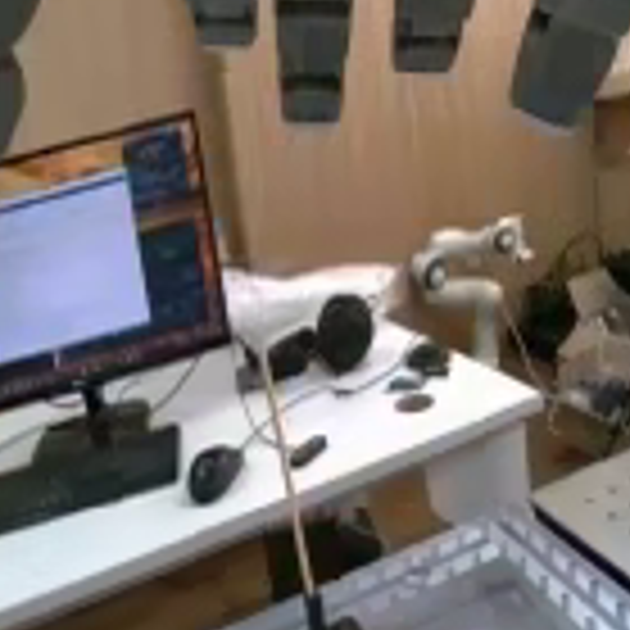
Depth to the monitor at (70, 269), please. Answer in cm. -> 105.4 centimetres
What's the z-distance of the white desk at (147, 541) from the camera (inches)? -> 30.3 inches
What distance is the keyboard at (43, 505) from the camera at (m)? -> 0.870 metres
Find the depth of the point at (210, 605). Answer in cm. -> 195.6 centimetres
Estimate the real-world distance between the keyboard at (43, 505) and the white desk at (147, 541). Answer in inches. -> 8.1 inches
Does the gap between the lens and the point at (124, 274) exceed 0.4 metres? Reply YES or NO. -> YES
